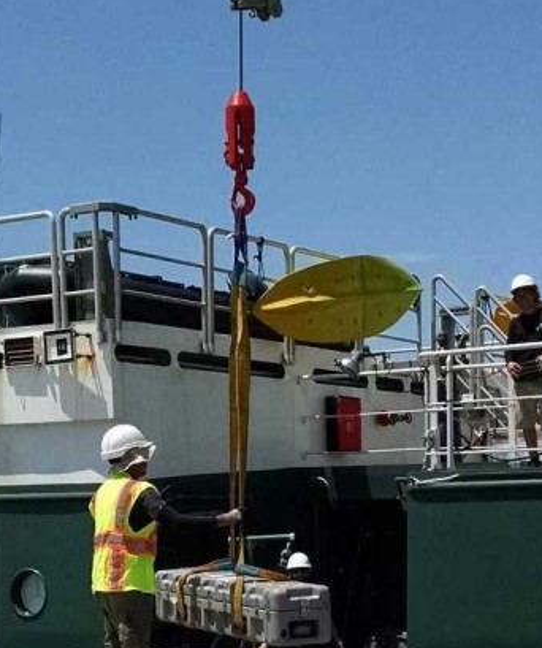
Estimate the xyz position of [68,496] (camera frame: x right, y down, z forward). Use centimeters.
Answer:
(-164, 140, 1348)

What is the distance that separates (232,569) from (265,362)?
4666 mm

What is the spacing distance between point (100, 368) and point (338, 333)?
77.2 inches

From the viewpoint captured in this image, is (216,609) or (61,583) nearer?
(216,609)

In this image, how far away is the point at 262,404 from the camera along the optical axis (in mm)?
15201

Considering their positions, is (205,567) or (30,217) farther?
(30,217)

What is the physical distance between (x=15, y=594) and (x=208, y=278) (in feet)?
10.5

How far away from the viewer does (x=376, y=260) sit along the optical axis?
13.3 m

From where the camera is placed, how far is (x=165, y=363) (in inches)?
556

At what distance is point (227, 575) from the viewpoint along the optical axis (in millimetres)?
10582

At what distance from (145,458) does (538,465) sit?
10.7ft

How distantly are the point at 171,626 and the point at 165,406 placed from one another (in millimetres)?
1859

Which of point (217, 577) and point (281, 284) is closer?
point (217, 577)

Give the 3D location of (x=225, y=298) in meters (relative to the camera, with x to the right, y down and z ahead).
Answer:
(-0.43, -0.24, 15.91)

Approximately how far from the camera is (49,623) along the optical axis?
13.5 m

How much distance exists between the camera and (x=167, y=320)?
1449cm

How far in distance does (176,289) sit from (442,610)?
4534 mm

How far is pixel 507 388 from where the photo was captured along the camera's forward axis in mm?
14648

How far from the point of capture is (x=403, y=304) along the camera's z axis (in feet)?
44.0

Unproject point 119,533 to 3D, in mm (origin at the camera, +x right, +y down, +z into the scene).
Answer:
(-864, 1194, 9468)

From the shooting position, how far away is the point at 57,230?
527 inches
